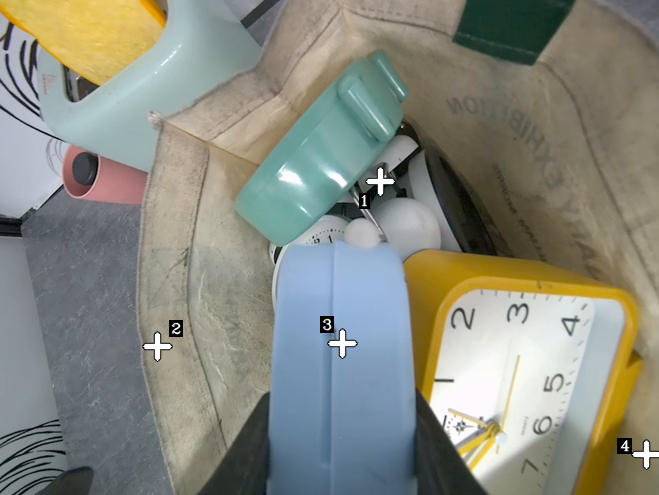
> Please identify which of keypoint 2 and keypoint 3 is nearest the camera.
keypoint 3
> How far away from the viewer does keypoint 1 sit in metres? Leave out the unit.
0.183
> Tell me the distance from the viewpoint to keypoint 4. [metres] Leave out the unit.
0.113
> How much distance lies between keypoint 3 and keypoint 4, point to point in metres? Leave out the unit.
0.150
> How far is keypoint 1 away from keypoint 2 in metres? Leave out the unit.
0.164
